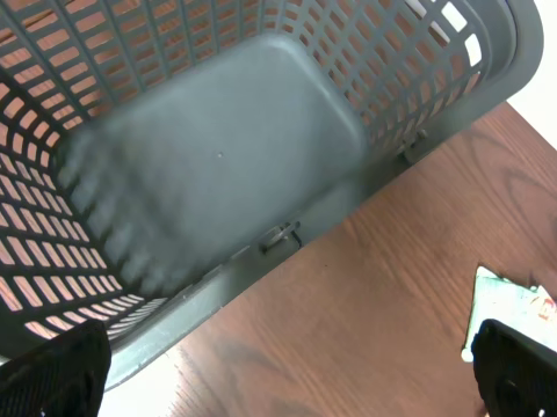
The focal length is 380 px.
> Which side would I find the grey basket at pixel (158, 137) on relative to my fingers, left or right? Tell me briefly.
Confirmed: left.
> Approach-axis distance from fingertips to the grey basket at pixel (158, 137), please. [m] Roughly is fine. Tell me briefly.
I'd say 0.41 meters.
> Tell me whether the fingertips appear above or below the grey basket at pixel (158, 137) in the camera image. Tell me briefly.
The fingertips appear below the grey basket at pixel (158, 137) in the camera image.
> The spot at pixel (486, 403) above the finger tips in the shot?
No.
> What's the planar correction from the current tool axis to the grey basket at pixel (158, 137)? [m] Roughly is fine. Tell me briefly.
The gripper should go 0.17 meters left and 0.06 meters down.
